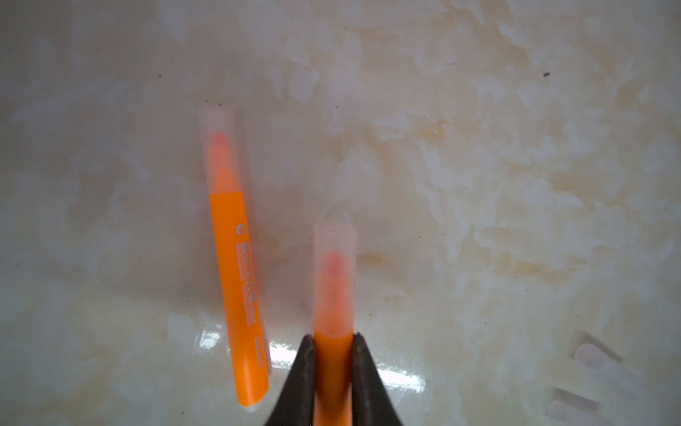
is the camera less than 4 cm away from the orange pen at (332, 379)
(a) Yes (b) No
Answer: b
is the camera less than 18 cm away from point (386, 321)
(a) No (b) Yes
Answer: b
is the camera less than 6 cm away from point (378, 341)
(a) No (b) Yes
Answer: a
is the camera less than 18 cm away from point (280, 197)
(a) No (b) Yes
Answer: b
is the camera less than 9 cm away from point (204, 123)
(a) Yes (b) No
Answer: b
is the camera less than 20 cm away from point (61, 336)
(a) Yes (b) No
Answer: a
